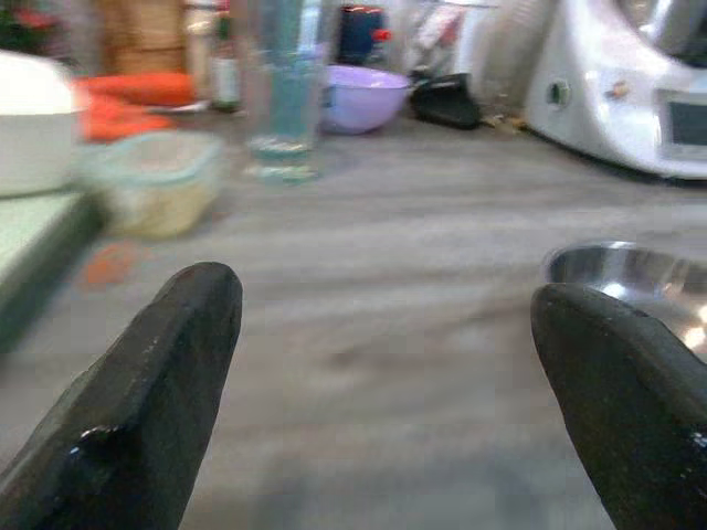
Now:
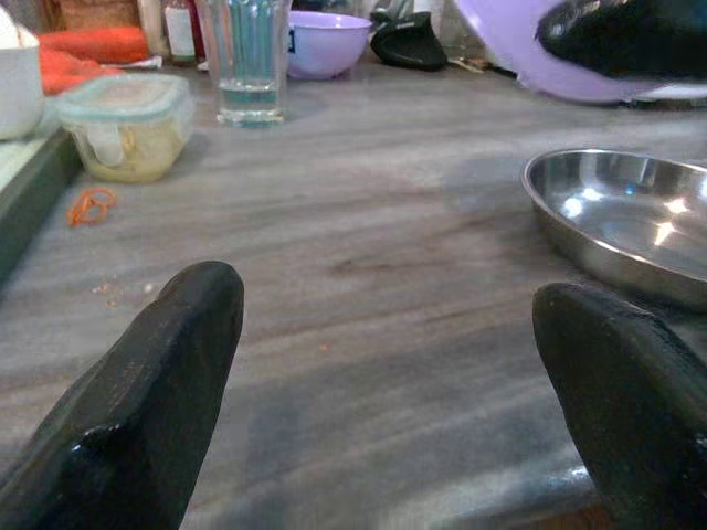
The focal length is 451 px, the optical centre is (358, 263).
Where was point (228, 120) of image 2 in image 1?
[258, 175]
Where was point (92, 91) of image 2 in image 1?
[127, 150]
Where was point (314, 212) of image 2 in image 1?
[324, 289]
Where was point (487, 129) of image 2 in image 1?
[514, 202]
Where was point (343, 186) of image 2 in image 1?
[357, 259]
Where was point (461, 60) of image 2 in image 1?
[498, 118]
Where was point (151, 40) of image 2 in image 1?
[198, 85]
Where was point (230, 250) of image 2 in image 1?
hidden
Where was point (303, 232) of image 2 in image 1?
[309, 311]
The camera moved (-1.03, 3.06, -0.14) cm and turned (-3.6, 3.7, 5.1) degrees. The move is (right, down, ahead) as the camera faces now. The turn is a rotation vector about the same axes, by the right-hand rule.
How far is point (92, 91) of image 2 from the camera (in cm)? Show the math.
Same point in image 1: (127, 150)
Lens distortion: small
With the camera's turn undone = (127, 150) rotated by (3.6, -3.7, -5.1) degrees = (73, 138)
Parallax in y = 138 - 91 = 47 px
Pixels from centre = 138 - 263 = -125 px
Depth = (focal length × move down - pixels from centre × move ahead) / parallax = (451 × 3.06 - (-125) × (-0.14)) / 47 = (1380.06 - 17.5) / 47 = 1362.56 / 47 = 29.0 cm
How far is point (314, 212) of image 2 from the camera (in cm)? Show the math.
Same point in image 1: (324, 289)
Lens distortion: small
With the camera's turn undone = (324, 289) rotated by (3.6, -3.7, -5.1) degrees = (296, 265)
Parallax in y = 265 - 212 = 53 px
Pixels from centre = 265 - 263 = 2 px
Depth = (focal length × move down - pixels from centre × move ahead) / parallax = (451 × 3.06 - 2 × (-0.14)) / 53 = (1380.06 - (-0.28)) / 53 = 1380.34 / 53 = 26.0 cm
